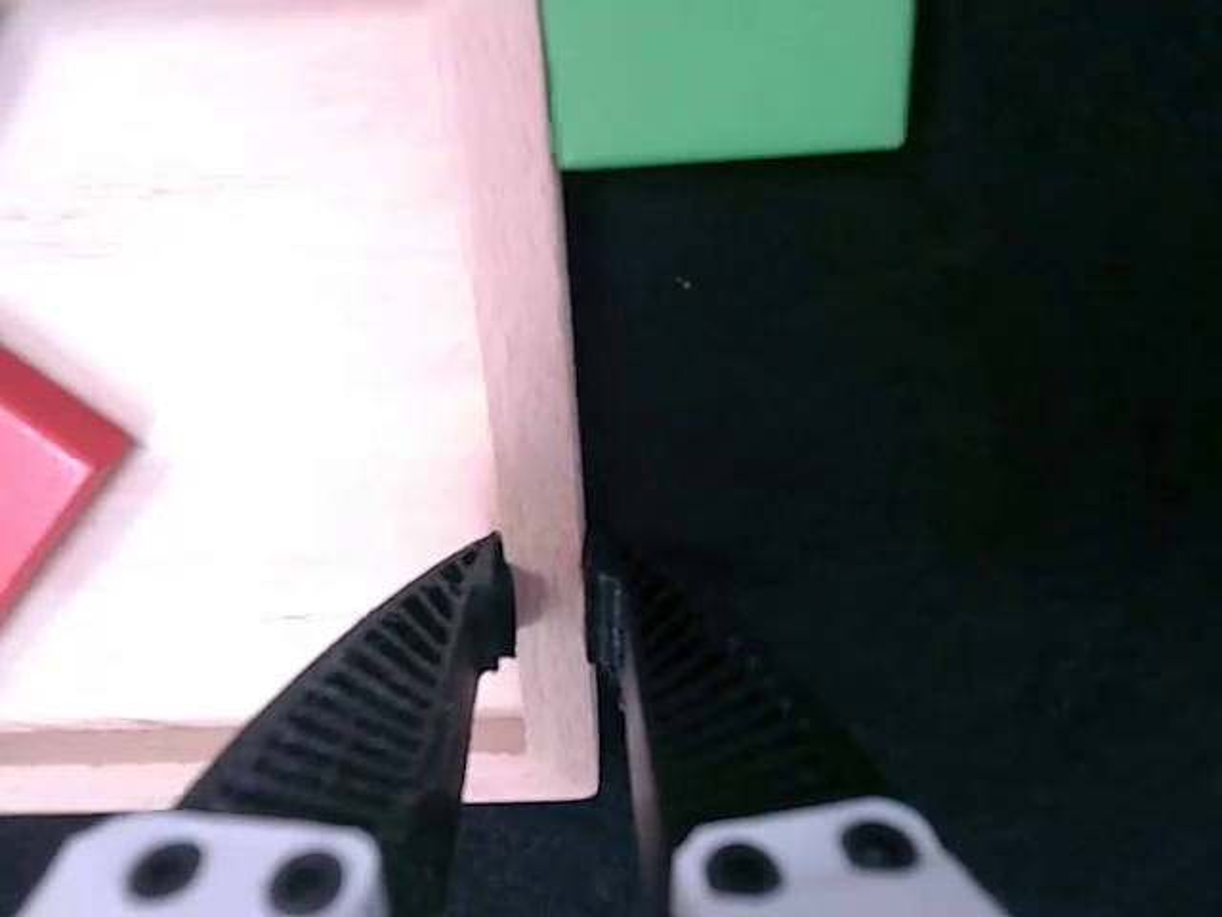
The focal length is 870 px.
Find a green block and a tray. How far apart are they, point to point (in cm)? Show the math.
Green block: at (726, 79), depth ≈ 9.8 cm
Tray: at (526, 383), depth ≈ 11.7 cm
Gap in the image plane ≈ 4.1 cm
Depth gap = 11.7 - 9.8 = 1.9 cm
Distance = √(gap in the image plane² + depth gap²) = √(4.1² + 1.9²) = 4.5 cm
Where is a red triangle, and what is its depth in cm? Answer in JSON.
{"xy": [39, 480], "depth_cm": 12.4}
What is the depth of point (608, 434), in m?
0.124
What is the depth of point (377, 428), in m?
0.128
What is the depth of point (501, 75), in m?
0.101
